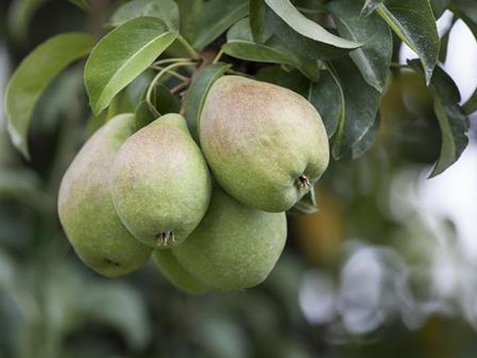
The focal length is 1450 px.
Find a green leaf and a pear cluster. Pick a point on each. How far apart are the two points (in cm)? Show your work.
Green leaf: pixel (39, 80), depth ≈ 95.8 cm
Pear cluster: pixel (197, 187), depth ≈ 78.6 cm
Difference in the image plane ≈ 12.4 cm
Depth difference = 95.8 − 78.6 = 17.2 cm
Total distance = √(difference in the image plane² + depth difference²) = √(12.4² + 17.2²) = 21.2 cm
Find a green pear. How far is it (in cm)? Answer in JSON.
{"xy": [98, 206], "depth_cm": 82.7}
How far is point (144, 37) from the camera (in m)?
0.84
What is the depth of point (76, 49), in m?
0.95
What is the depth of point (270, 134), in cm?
78.0
